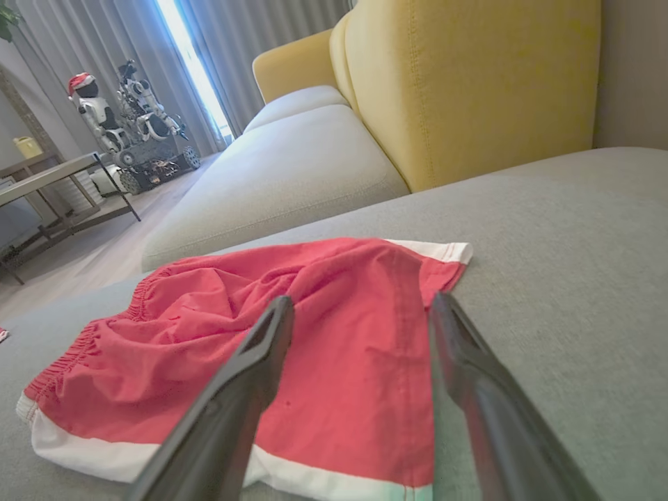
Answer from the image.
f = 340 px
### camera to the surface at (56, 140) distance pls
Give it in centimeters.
About 328.1 cm

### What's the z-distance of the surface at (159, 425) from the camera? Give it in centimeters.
About 21.8 cm

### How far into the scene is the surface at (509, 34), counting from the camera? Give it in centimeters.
About 47.9 cm

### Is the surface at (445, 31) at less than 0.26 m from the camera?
No

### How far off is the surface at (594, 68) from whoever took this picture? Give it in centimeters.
About 50.4 cm

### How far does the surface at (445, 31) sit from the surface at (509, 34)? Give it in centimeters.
About 9.1 cm

